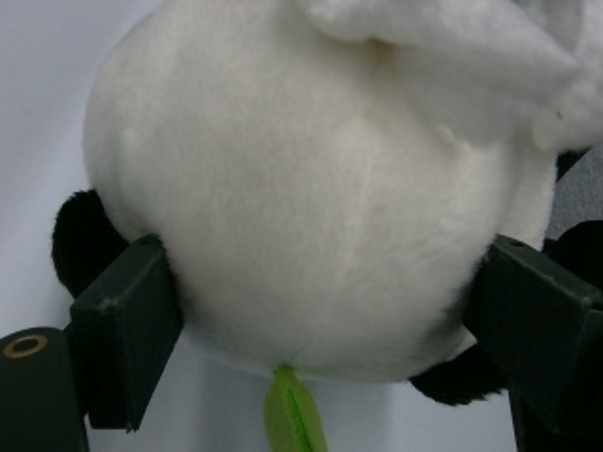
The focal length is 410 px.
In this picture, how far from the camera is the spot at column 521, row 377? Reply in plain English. Estimated at 0.073m.
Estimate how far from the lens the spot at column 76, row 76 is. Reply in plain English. The camera is 0.224m from the spot at column 76, row 76.
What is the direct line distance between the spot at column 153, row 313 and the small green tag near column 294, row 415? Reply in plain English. Roughly 0.034m.
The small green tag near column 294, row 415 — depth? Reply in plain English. That's 0.080m.
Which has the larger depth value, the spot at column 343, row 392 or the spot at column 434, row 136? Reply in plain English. The spot at column 343, row 392.
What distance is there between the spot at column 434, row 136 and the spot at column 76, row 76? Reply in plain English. About 0.221m apart.
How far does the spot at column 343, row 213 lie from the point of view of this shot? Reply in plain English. Roughly 0.073m from the viewpoint.
